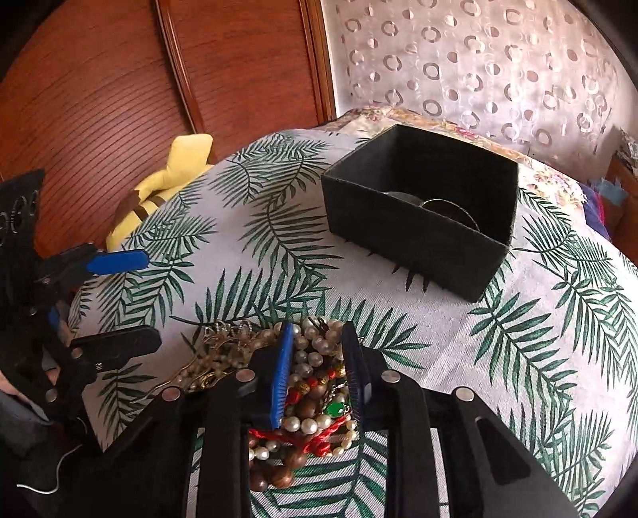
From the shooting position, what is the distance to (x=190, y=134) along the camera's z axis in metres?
0.709

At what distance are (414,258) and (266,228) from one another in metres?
0.134

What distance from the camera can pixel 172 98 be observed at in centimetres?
57.8

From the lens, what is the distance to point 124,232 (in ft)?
1.374

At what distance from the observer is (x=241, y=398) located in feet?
0.226

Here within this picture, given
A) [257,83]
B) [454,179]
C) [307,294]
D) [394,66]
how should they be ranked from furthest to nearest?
[394,66] > [257,83] > [454,179] > [307,294]

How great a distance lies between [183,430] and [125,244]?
307 mm

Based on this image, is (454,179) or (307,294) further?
(454,179)

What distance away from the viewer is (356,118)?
3.411 ft

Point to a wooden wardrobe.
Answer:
(120, 92)

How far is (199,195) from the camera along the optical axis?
0.293 meters

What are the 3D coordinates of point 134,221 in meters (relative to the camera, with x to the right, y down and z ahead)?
(-0.417, -0.108, 0.435)

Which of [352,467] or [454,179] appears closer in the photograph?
[352,467]

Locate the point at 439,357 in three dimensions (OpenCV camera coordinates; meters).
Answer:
(0.072, 0.053, 0.127)

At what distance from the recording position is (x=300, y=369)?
0.395 ft

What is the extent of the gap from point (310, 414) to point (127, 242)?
320mm

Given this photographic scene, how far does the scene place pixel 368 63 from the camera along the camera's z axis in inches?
58.49

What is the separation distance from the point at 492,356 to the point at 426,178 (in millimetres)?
180
